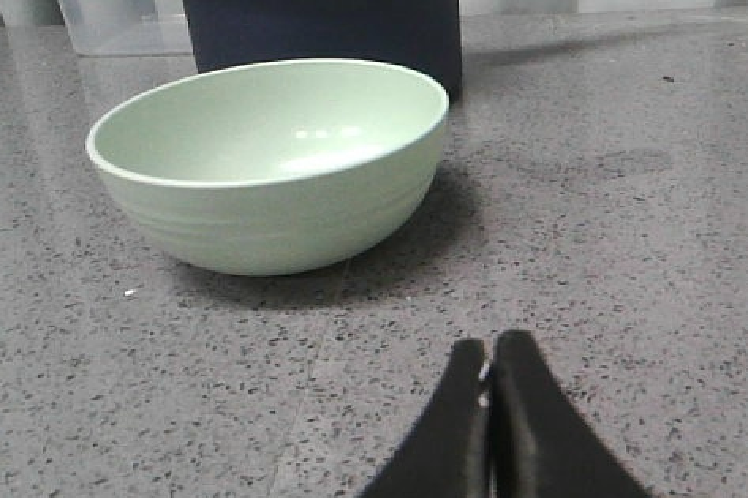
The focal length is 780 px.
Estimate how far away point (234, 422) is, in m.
0.229
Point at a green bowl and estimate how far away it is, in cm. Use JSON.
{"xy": [272, 162], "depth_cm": 36.0}
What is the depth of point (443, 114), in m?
0.295
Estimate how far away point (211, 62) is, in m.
0.432
